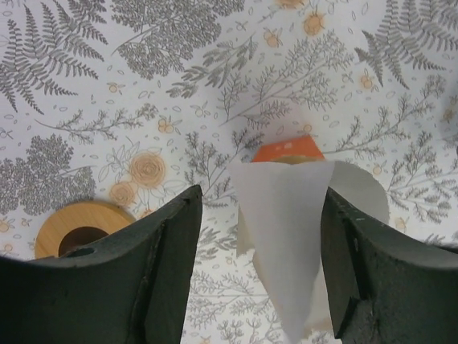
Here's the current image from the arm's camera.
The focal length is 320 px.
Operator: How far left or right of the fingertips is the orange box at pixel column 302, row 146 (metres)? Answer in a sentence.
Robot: Laterally, the orange box at pixel column 302, row 146 lies away from the gripper tips by 0.042 meters right.
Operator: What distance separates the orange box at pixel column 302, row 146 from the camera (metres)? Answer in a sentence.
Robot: The depth of the orange box at pixel column 302, row 146 is 0.311 meters.
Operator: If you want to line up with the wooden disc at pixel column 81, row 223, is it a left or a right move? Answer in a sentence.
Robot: Compared with the jaws, the wooden disc at pixel column 81, row 223 is off to the left.
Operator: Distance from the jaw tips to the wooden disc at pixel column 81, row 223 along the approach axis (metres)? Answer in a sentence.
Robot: The remaining forward travel before the fingers are even with the wooden disc at pixel column 81, row 223 is 0.079 meters.
